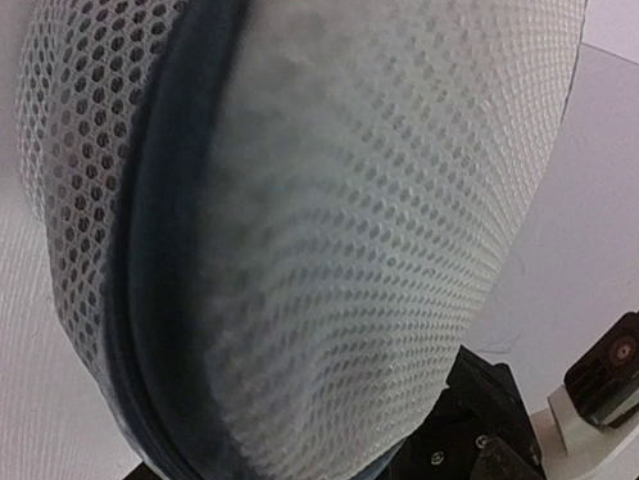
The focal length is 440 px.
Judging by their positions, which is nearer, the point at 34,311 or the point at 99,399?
the point at 34,311

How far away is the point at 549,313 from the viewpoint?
68.0cm

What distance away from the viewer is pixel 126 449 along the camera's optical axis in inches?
8.68

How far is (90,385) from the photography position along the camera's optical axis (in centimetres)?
18.1

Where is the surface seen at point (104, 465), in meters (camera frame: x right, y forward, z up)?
(-0.123, 0.206, -0.127)

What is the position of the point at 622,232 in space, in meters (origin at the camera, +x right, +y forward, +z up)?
(0.538, 0.651, 0.013)

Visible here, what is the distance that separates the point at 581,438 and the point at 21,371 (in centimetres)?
24.1

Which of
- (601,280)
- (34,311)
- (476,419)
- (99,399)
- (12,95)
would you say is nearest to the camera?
(12,95)

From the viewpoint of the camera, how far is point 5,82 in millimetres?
103

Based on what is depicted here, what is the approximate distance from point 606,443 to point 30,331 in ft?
0.814

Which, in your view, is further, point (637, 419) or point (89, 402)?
point (89, 402)

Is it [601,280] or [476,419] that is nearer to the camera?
[476,419]

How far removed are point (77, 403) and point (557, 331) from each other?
0.725 m

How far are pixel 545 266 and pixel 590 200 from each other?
0.149 metres

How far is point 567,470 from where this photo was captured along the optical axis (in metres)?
0.159

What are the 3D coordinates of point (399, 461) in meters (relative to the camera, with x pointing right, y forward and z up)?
(0.033, 0.168, -0.094)

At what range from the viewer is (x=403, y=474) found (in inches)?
6.55

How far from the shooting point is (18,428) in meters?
0.146

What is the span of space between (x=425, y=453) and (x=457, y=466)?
1.5cm

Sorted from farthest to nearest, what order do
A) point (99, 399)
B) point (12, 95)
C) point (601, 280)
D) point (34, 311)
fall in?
1. point (601, 280)
2. point (99, 399)
3. point (34, 311)
4. point (12, 95)

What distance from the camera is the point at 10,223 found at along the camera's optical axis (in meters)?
0.123

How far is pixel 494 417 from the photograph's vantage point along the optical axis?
0.159 m
